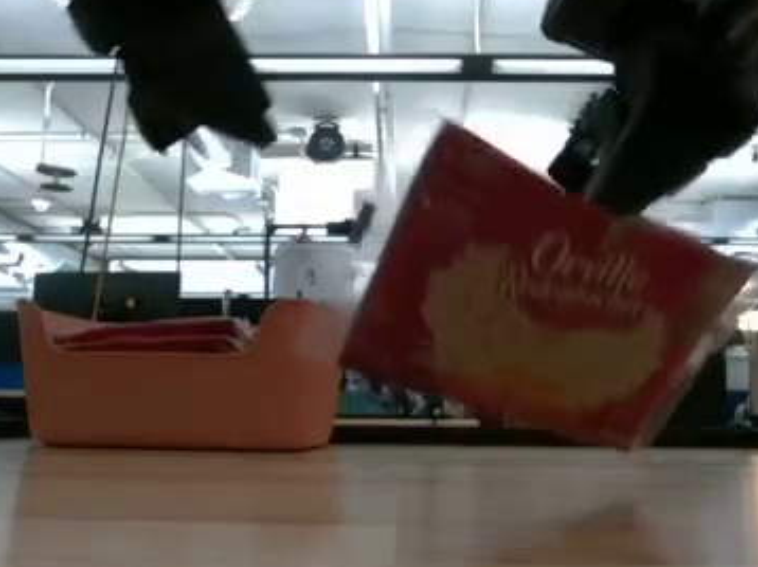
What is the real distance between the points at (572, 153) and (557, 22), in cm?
8.0
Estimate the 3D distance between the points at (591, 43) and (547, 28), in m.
0.02
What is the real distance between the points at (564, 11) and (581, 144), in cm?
7.8
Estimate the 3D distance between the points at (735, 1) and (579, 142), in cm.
12.0
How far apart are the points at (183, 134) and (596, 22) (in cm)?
22.8
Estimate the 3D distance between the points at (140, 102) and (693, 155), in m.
0.25
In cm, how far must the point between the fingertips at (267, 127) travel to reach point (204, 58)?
3.7
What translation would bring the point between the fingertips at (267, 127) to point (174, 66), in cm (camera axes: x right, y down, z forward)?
-3.5, -2.1, -1.6
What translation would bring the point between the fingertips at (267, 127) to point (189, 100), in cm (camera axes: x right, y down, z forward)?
-3.9, -1.7, 1.5
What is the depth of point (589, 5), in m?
0.32
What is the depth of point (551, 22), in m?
0.34
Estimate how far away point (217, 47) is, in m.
0.28
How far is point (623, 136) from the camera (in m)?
0.29
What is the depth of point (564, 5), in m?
0.33
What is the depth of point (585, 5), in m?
0.32
